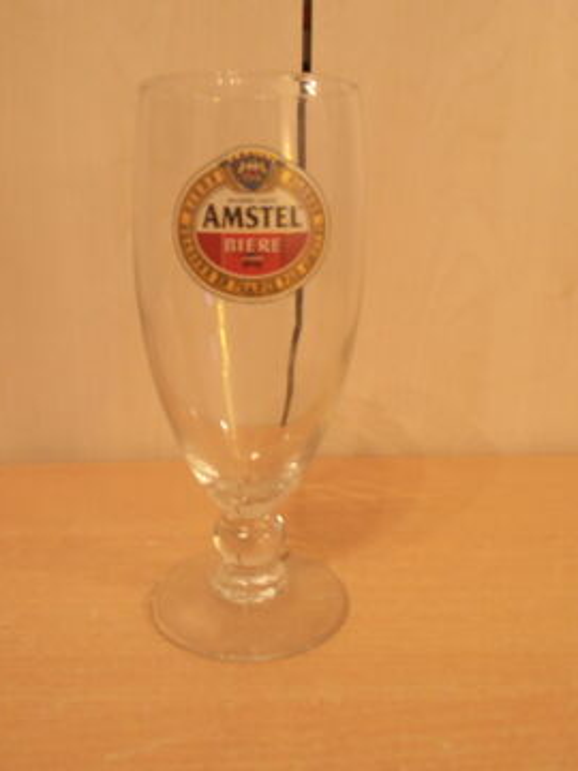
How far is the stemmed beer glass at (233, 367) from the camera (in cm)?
23.1
